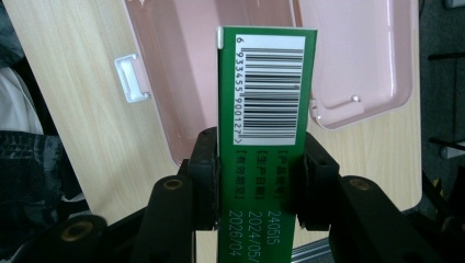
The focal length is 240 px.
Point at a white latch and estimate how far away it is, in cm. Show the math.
Location: (128, 63)
Edge pixels: (126, 55), (141, 100)
Size in the image = sqrt((141 - 126)**2 + (100 - 55)**2) = 47 px
Real size ~ 4.6 cm
Depth = focal length * real size / size in the image = 240 * 4.6 / 47 = 23.5 cm
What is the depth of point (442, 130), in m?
1.244
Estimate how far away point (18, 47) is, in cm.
34.2
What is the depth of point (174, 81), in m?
0.351
